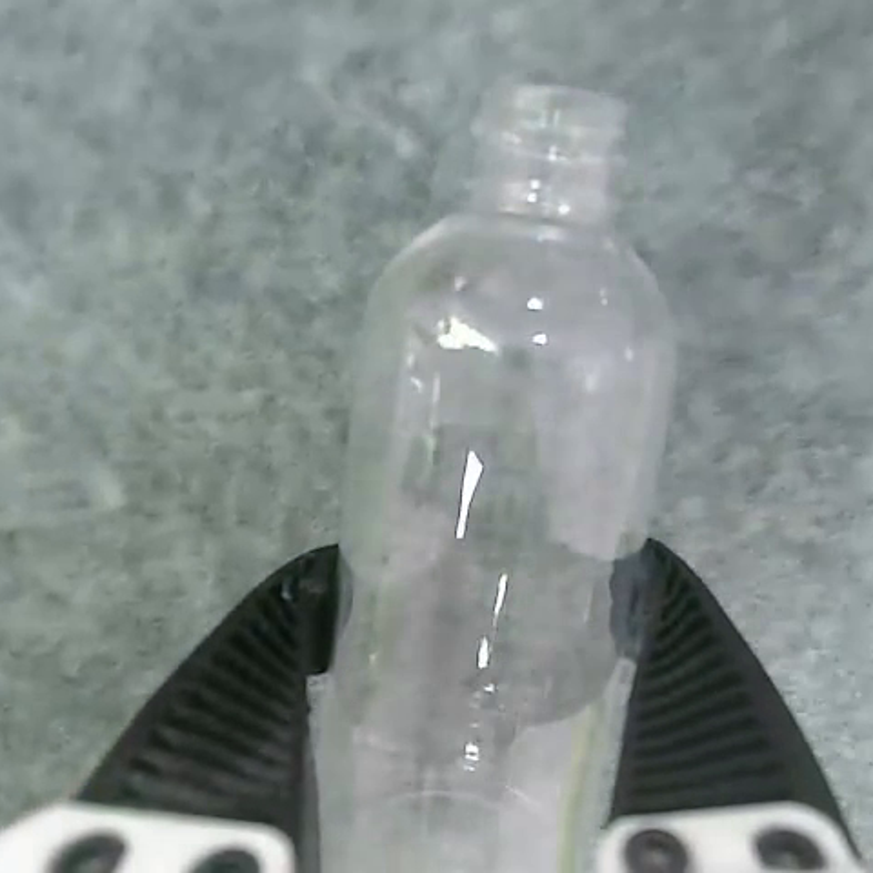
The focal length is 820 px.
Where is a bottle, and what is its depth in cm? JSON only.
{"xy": [511, 390], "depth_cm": 12.3}
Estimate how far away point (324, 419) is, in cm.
12.9
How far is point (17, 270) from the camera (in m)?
0.116
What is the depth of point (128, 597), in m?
0.130
